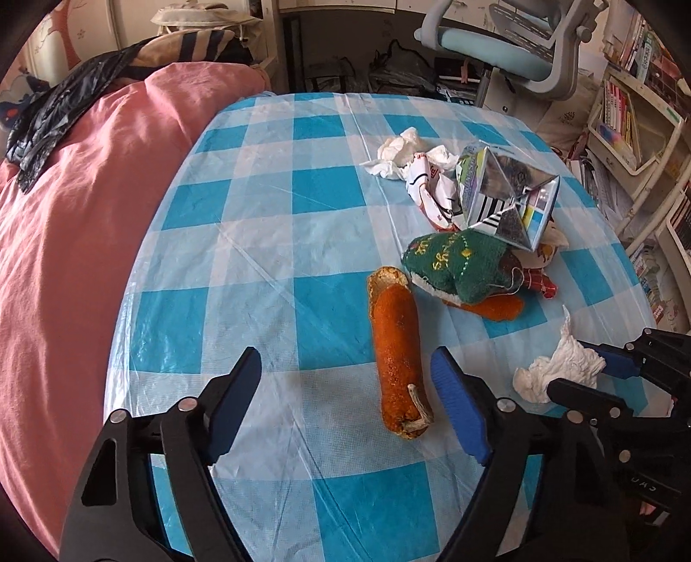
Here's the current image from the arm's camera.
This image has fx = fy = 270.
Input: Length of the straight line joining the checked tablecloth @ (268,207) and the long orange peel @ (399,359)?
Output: Approx. 143 mm.
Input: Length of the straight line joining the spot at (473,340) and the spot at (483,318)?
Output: Approx. 17 mm.
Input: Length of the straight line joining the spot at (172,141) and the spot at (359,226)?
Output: Approx. 260 mm.
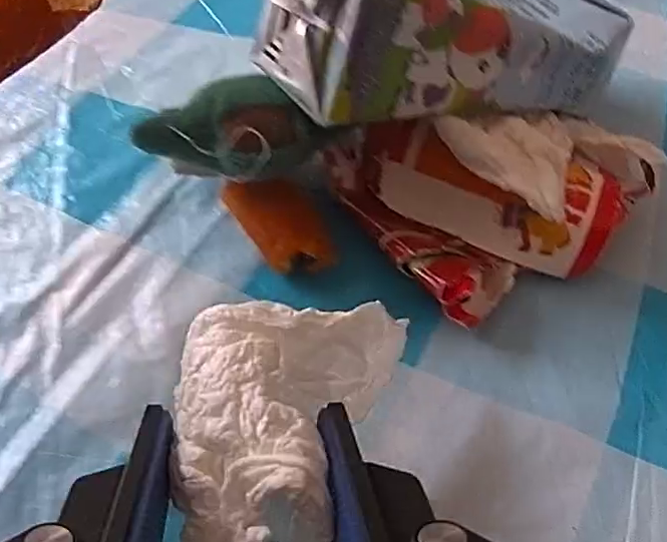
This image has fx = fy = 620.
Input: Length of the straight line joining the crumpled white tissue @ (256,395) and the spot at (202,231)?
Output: Approx. 91 mm.
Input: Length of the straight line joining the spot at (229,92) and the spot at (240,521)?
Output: Approx. 110 mm.
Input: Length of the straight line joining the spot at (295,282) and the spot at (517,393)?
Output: Approx. 70 mm.
